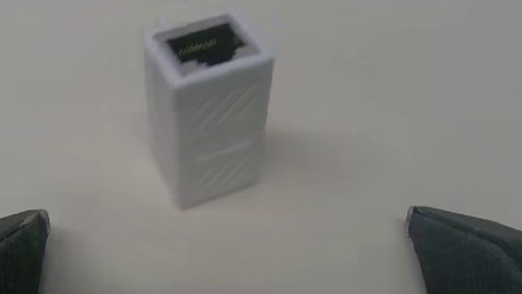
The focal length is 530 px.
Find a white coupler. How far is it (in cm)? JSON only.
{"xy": [207, 111], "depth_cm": 9.6}
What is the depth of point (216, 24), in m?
0.10
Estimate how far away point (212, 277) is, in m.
0.10
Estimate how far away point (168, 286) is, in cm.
10.4
